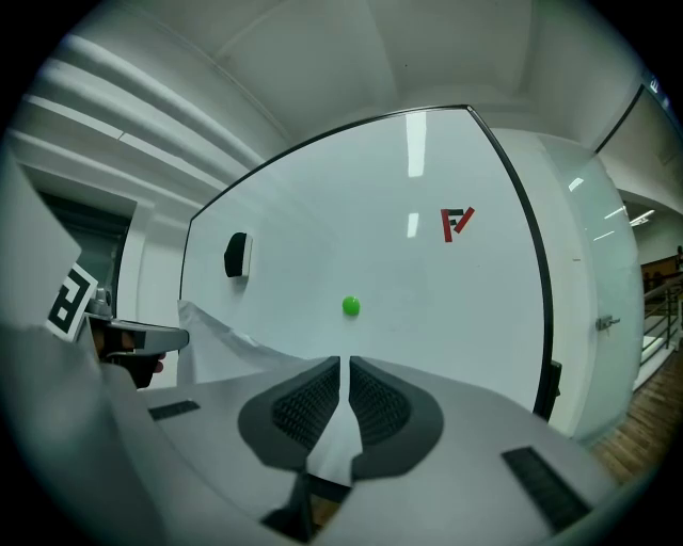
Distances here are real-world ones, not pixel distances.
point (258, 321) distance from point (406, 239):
353mm
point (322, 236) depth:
308mm
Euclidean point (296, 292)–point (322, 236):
124mm
